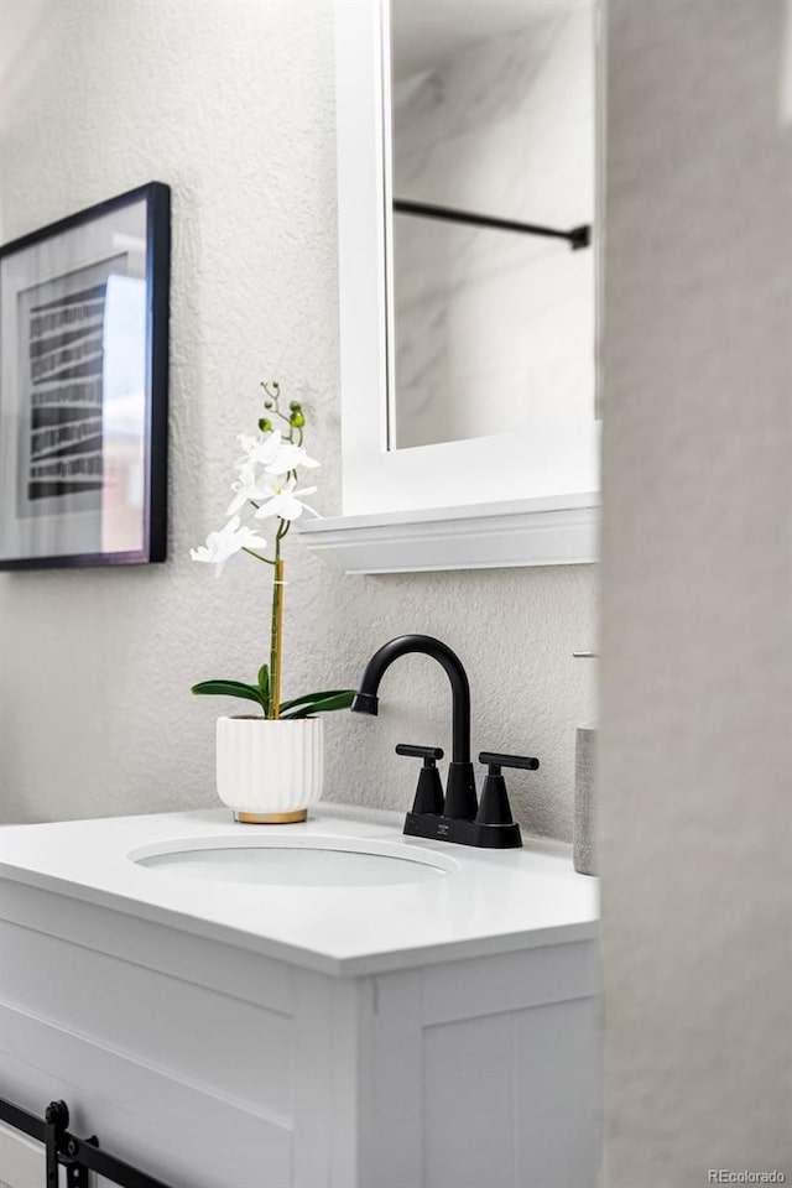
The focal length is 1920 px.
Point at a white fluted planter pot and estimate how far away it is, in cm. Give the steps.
Pixel: (270, 767)
Edges: (217, 762), (323, 772)
Apparent size = √((323 − 217)² + (772 − 762)²) = 106 px
Real size ≈ 11.6 cm
Depth = focal length × real size / apparent size = 1920 × 11.6 / 106 = 210.1 cm
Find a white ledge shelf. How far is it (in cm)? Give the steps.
Pixel: (462, 537)
Edges: (303, 542), (598, 527)
Apparent size = √((598 − 303)² + (542 − 527)²) = 295 px
Real size ≈ 30.5 cm
Depth = focal length × real size / apparent size = 1920 × 30.5 / 295 = 198.5 cm
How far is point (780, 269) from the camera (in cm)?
89.7
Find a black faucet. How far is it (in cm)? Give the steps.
Pixel: (460, 771)
Edges: (394, 640), (488, 845)
Apparent size = √((488 − 394)² + (845 − 640)²) = 226 px
Real size ≈ 23.1 cm
Depth = focal length × real size / apparent size = 1920 × 23.1 / 226 = 196.2 cm
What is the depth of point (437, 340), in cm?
208.8
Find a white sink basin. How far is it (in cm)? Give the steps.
Pixel: (295, 861)
Edges: (129, 856), (458, 866)
Apparent size = √((458 − 129)² + (866 − 856)²) = 329 px
Real size ≈ 34.1 cm
Depth = focal length × real size / apparent size = 1920 × 34.1 / 329 = 199.0 cm
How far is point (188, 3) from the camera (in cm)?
250.3
